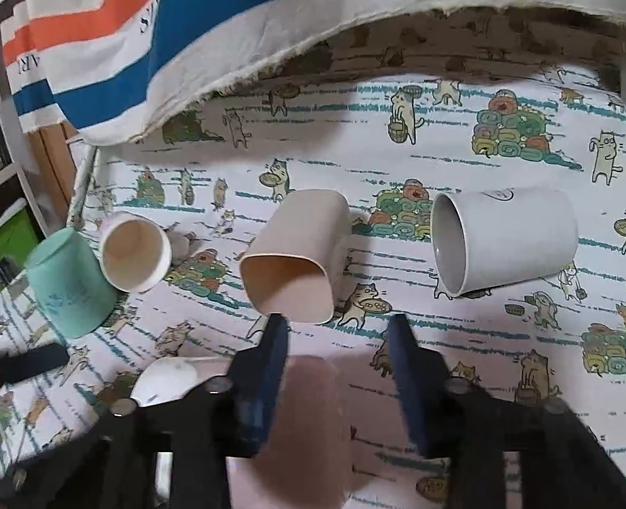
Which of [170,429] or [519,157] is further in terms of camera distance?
[519,157]

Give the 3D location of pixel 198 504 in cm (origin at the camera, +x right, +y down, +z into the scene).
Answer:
(-2.2, 4.6, 4.5)

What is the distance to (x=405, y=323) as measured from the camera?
0.368ft

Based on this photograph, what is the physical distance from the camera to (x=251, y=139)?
1.167ft

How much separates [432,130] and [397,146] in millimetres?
37

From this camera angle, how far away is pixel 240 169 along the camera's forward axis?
38.5 cm

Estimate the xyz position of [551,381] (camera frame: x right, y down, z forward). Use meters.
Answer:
(0.155, 0.087, 0.163)

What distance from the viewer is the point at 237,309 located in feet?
0.911

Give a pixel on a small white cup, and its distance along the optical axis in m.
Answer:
[134, 256], 0.320 m

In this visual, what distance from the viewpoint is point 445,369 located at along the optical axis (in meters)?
0.088

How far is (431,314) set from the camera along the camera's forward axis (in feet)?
0.780

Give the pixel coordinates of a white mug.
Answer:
[504, 240]

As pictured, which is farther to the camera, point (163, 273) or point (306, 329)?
point (163, 273)

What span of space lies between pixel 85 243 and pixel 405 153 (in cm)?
33.2

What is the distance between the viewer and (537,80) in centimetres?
22.4

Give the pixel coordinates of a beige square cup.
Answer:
(295, 262)

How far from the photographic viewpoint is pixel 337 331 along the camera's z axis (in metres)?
0.242

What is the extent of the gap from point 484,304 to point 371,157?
0.172 metres

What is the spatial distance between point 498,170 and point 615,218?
13.2 centimetres

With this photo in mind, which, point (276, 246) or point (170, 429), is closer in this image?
point (170, 429)

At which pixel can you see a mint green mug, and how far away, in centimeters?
[70, 288], 25.2 centimeters
